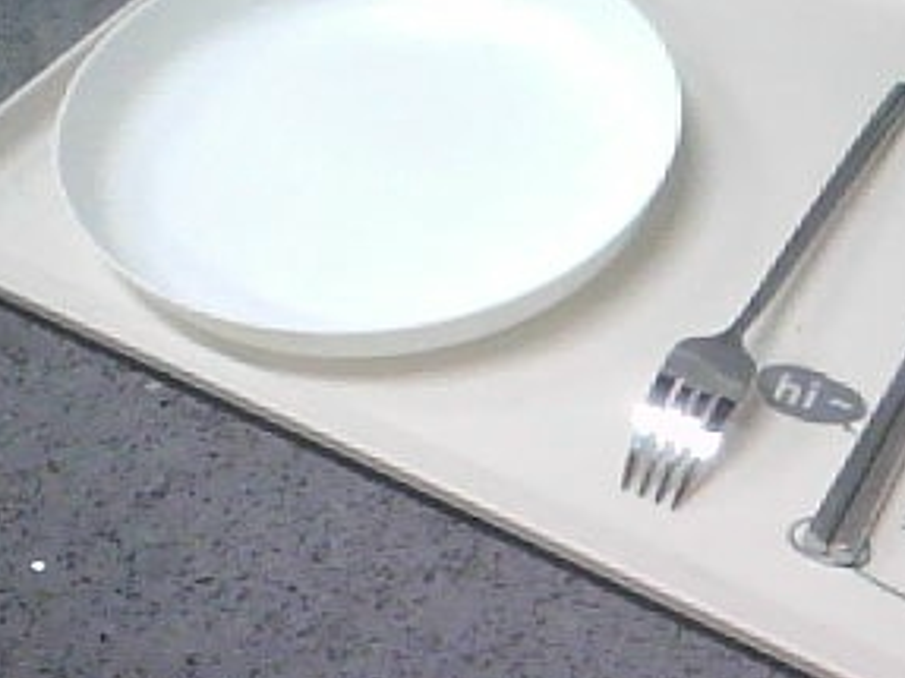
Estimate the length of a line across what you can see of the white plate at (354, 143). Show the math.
Real span: about 18.3 cm
Edge pixels: (58, 141), (676, 141)
Span in pixels = 676 - 58 = 618 px
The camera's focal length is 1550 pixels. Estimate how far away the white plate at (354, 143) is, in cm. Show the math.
Distance from the camera = focal length * real span / span in pixels = 1550 * 18.3 / 618 = 45.9 cm
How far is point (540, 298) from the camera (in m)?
0.42
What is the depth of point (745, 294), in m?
0.45
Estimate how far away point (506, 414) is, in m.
0.42
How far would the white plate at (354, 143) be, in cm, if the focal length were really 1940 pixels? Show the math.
Distance from the camera = focal length * real span / span in pixels = 1940 * 18.3 / 618 = 57.4 cm
